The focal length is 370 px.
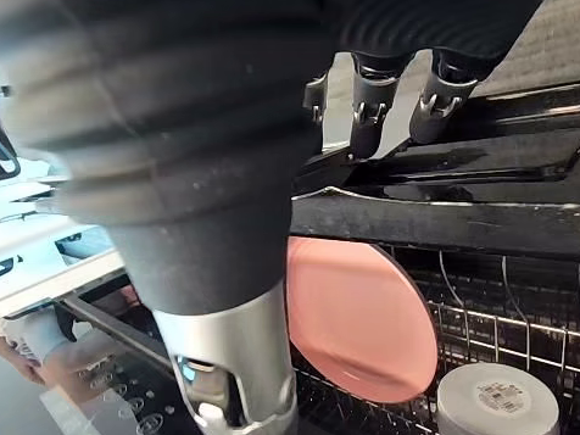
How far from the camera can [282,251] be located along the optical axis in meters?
0.062

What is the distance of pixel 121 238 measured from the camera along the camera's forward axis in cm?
5.4

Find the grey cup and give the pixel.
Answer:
(497,425)

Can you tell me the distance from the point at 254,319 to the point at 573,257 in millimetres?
102

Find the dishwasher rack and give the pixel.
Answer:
(524, 307)

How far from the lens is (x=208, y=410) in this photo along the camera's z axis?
6.3cm

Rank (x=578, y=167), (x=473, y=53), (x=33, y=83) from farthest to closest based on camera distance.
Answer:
(x=578, y=167) → (x=473, y=53) → (x=33, y=83)

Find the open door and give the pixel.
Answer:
(74, 430)

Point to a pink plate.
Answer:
(360, 314)

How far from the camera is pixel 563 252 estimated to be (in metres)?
0.129

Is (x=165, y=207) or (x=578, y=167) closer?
(x=165, y=207)

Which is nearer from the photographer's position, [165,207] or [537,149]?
[165,207]

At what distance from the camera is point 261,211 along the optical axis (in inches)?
2.16

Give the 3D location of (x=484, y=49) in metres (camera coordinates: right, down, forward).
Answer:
(0.040, -0.034, 0.081)

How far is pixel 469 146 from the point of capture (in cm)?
14.7

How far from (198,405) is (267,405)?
13 millimetres

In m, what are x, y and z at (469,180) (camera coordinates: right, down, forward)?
(0.068, -0.013, 0.145)

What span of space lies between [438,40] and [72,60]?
0.216ft

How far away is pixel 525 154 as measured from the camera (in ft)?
0.443

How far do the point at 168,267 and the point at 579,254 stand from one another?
109 mm

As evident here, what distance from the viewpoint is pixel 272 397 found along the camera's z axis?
6.5 cm
